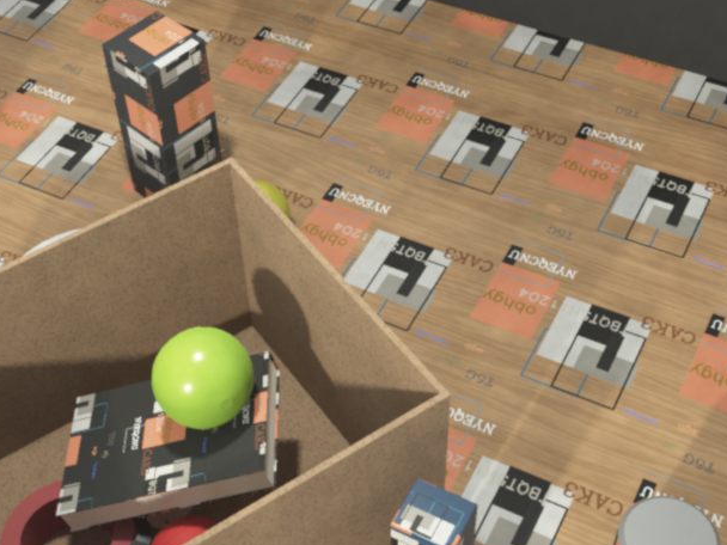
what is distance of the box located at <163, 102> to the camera 1.158 m
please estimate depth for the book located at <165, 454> 0.960 m
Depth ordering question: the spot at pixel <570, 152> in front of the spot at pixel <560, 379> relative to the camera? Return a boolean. false
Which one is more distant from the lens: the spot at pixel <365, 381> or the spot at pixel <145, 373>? the spot at pixel <145, 373>
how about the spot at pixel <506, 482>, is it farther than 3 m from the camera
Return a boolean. false
